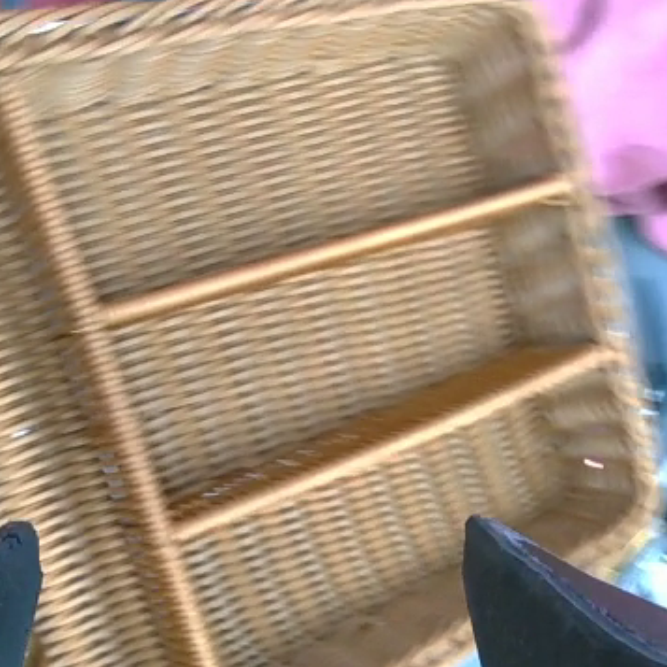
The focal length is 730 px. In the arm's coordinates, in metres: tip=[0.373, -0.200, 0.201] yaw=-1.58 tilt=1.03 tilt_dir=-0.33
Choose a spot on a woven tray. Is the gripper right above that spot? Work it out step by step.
Woven tray: at (227, 292)
Going straight down, the gripper lands at: (63, 519)
Gap right in the picture ≈ 0.054 m
Gap up in the picture ≈ 0.091 m
Picture right, in the arm's axes = (cos(yaw), sin(yaw)) = (cos(-1.58), sin(-1.58)) = (-0.009, -1.000)
Picture up, in the arm's axes = (-sin(yaw), cos(yaw)) = (1.000, -0.009)
Move = gap right × picture right + gap up × picture up = 0.054 × (-0.009, -1.000) + 0.091 × (1.000, -0.009) = (0.091, -0.055) m
Target = tip + move = (0.373, -0.200) + (0.091, -0.055) = (0.464, -0.255) m
Distance to move = √(0.091² + (-0.055)²) = 0.106 m
Lined up (within 0.02 m)? 0.106 ≥ 0.02, so no
